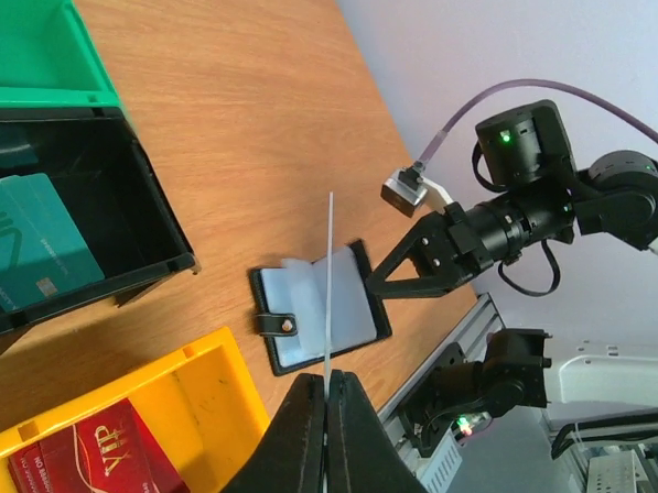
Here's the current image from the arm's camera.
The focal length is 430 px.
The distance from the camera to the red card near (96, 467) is 25.8 centimeters.
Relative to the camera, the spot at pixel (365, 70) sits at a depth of 80.4 centimeters.
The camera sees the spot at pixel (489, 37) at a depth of 72.0 centimeters.
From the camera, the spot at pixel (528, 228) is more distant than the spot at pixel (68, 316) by 10.1 centimeters.
